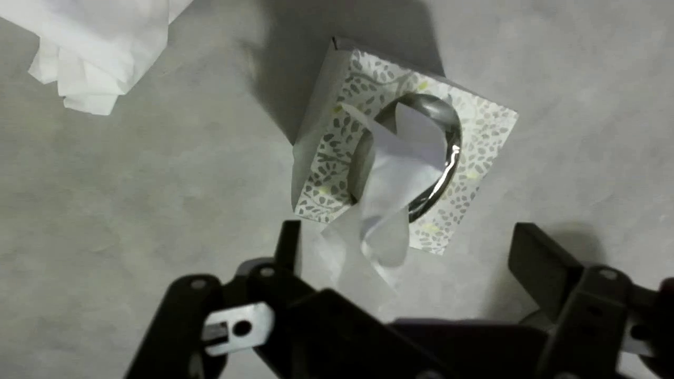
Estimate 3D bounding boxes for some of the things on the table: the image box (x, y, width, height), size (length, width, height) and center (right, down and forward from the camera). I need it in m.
patterned tissue box: [292, 38, 226, 216]; [0.117, 0.109, 0.135]; [0.033, -0.045, 0.304] m

